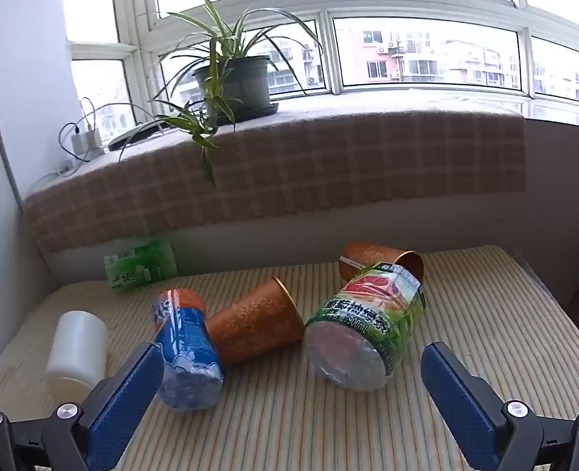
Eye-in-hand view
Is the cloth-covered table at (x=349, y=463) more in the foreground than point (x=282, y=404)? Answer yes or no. yes
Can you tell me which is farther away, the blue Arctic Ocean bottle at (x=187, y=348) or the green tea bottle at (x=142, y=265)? the green tea bottle
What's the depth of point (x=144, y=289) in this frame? 44.2 cm
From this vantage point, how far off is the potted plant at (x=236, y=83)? 48.8 cm
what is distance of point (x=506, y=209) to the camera 42.0 cm
